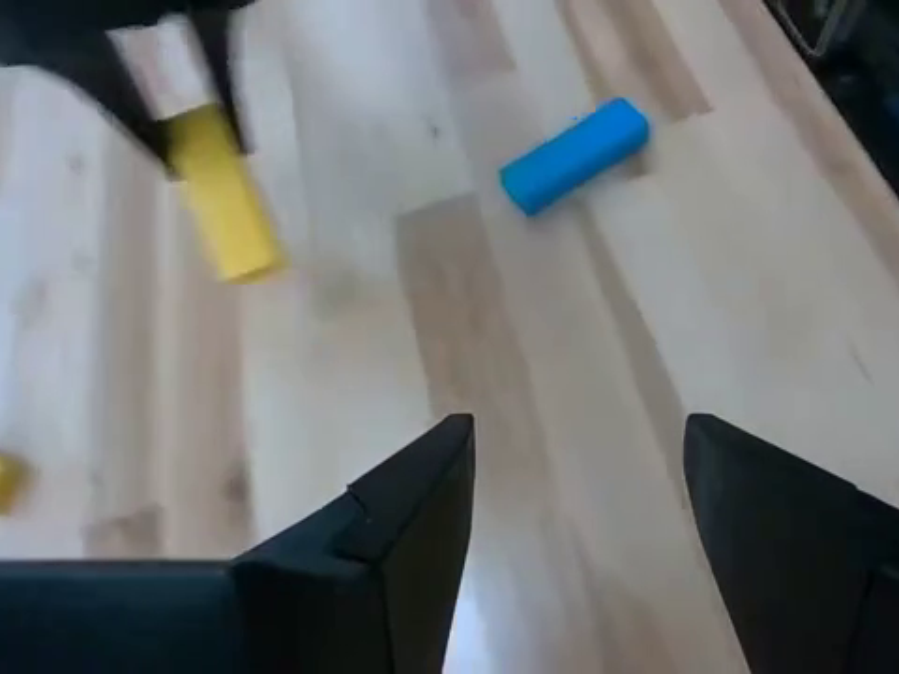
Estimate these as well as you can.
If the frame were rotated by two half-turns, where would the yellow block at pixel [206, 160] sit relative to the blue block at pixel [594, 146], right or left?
left

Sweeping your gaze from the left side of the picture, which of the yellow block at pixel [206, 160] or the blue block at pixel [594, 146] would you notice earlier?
the yellow block

